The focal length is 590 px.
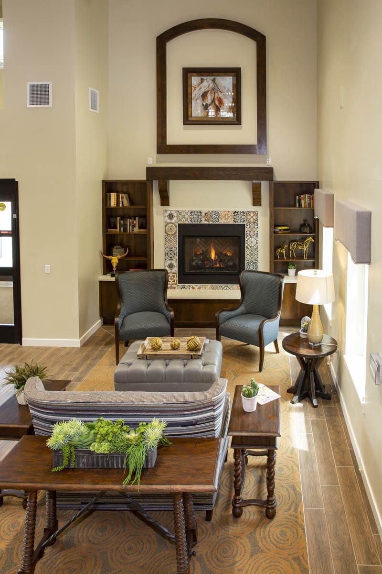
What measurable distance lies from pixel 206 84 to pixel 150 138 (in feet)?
3.70

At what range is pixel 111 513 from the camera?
396cm

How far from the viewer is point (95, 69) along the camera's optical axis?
8109 mm

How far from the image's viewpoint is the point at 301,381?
5.87 m

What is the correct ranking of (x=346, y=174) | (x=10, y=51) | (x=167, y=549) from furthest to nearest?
(x=10, y=51)
(x=346, y=174)
(x=167, y=549)

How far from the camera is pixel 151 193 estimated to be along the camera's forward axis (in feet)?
28.6

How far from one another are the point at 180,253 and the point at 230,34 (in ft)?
10.6

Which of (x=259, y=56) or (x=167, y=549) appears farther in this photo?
(x=259, y=56)

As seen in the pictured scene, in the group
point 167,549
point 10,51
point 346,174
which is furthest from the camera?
point 10,51

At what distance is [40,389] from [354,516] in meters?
2.21

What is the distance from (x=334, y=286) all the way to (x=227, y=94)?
4.03 m

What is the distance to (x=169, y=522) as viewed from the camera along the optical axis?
3.83 metres

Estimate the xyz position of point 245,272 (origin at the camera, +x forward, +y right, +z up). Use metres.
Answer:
(7.67, 0.71, 0.19)

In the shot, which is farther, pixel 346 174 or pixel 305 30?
pixel 305 30

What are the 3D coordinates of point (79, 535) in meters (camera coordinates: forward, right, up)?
(3.74, -0.72, -1.58)

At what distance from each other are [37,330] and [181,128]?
3581 mm

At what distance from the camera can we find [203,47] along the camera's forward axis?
8523 mm

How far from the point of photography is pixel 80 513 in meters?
3.33

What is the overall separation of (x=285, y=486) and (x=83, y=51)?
6.00m

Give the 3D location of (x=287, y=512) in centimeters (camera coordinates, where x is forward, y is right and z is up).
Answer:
(397, 66, -152)

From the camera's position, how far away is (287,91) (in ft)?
28.1

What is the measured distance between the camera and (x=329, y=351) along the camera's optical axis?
5.70 m

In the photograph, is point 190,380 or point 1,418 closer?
point 1,418
